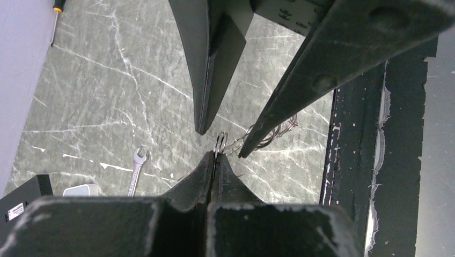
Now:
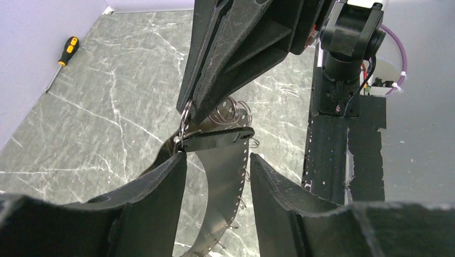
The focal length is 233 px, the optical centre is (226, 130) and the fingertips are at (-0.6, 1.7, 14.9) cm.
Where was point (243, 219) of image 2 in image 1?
[269, 165]
